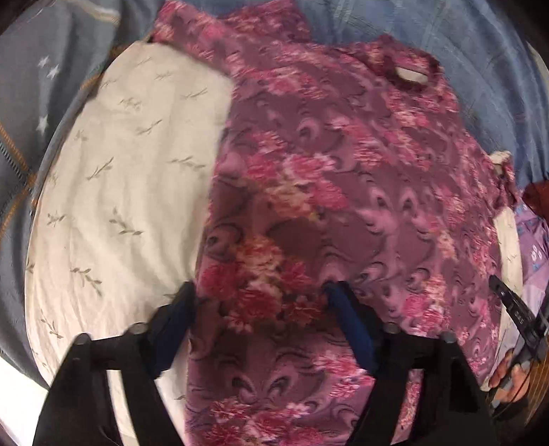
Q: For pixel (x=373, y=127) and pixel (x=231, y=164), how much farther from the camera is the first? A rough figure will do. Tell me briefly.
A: By about 0.05 m.
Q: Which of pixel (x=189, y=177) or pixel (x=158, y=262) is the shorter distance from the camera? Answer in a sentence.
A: Pixel (x=158, y=262) is closer to the camera.
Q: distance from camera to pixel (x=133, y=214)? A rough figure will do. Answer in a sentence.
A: The depth is 0.12 m.
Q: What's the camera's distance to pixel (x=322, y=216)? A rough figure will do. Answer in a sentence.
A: That's 0.14 m.
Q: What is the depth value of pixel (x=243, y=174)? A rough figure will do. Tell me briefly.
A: Close to 0.13 m.
